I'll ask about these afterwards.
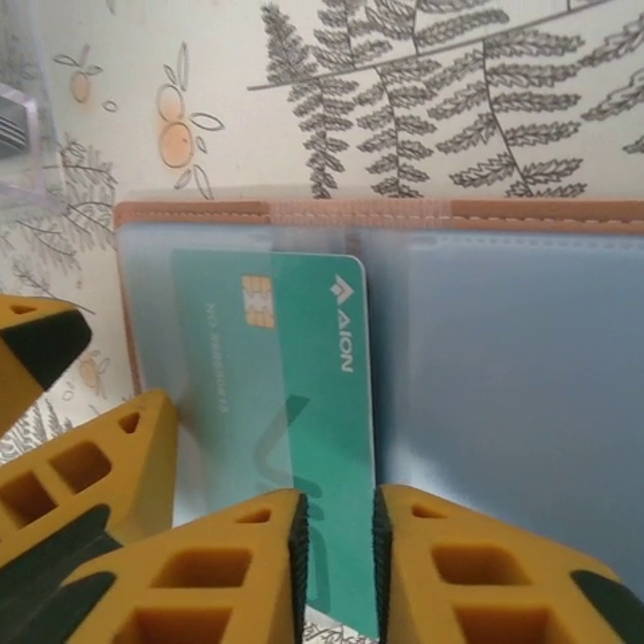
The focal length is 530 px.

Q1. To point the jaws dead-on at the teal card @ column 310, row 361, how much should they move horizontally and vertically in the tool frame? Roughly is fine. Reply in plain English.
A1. The alignment correction needed for the teal card @ column 310, row 361 in the gripper's frame is 1 cm to the left and 2 cm up.

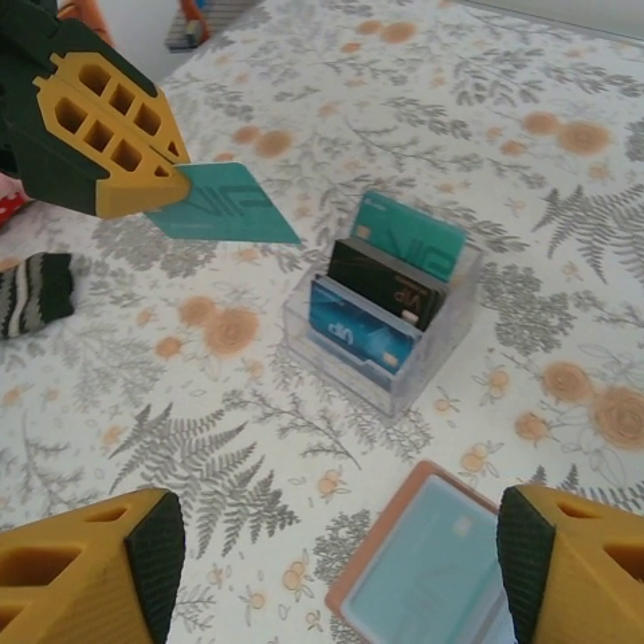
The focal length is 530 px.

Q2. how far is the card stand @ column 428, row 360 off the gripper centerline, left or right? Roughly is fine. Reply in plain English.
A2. Seen from the wrist camera, the card stand @ column 428, row 360 is offset from the fingertips by 6 cm to the right.

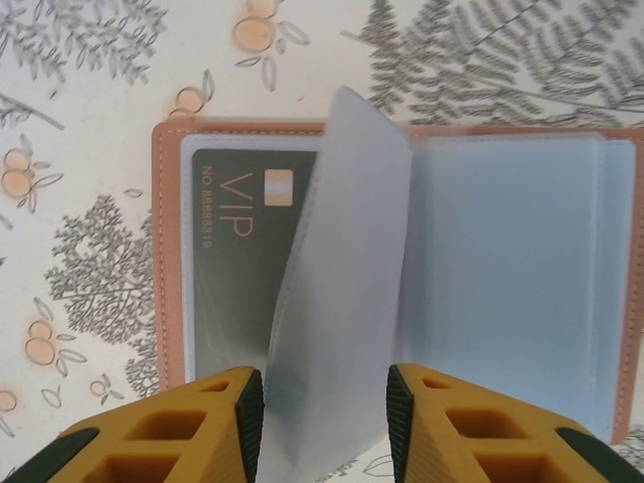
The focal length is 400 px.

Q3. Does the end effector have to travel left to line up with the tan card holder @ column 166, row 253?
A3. Yes.

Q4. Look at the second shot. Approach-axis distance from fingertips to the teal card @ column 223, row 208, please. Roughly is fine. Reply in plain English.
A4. In the gripper's forward direction, the gap from the tips to the teal card @ column 223, row 208 measures 17 cm.

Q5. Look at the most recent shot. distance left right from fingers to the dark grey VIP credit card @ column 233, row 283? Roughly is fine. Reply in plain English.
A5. The side-to-side move that centers the gripper on the dark grey VIP credit card @ column 233, row 283 is 3 cm to the left.

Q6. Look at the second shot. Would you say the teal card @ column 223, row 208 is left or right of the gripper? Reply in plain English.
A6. Relative to my fingers, the teal card @ column 223, row 208 is on my left.

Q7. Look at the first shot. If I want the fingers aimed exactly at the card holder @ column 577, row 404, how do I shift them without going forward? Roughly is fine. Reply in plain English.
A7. Getting the TCP in line with the card holder @ column 577, row 404 takes 4 cm to the right and 2 cm up.

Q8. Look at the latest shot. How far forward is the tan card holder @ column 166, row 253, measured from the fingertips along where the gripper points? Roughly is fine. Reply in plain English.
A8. For the fingertips to be even with the tan card holder @ column 166, row 253, the arm must advance 5 cm.

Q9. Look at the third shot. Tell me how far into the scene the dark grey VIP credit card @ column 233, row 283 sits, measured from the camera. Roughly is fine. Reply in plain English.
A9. The range from the camera to the dark grey VIP credit card @ column 233, row 283 is 13 cm.

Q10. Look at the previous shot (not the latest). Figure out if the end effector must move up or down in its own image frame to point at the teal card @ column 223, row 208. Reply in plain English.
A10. In the camera picture, the vertical way to aim at the teal card @ column 223, row 208 is up.

